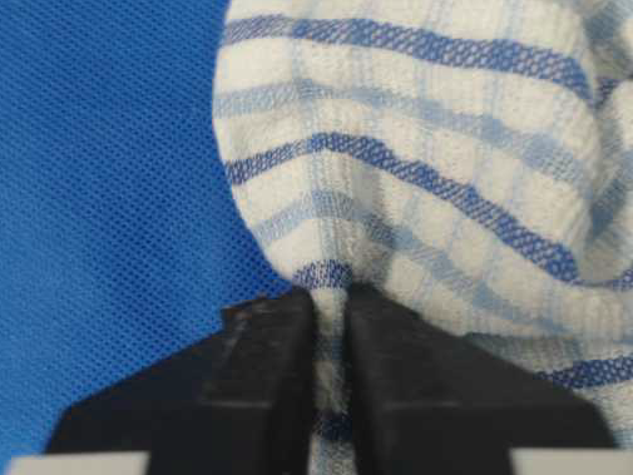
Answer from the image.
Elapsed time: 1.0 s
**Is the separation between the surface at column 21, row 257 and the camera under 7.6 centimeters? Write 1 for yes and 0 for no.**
0

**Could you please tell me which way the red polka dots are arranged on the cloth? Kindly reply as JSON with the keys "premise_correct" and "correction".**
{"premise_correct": false, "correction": "The cloth has no red polka dots; it is whitish with dark blue and light blue stripes."}

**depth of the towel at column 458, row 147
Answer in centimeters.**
Relative to the camera, the towel at column 458, row 147 sits at a depth of 16.0 centimeters.

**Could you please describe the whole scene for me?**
A close-up view shows a whitish cloth with dark and light blue stripes, bunched between two dark gripper fingers at the bottom of the photo. To the left is a bright blue surface with a fine woven-looking texture. The gripper fingers look blurry.

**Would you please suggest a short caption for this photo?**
Gripper holding a striped cloth

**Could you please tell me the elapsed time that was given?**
1.0 s

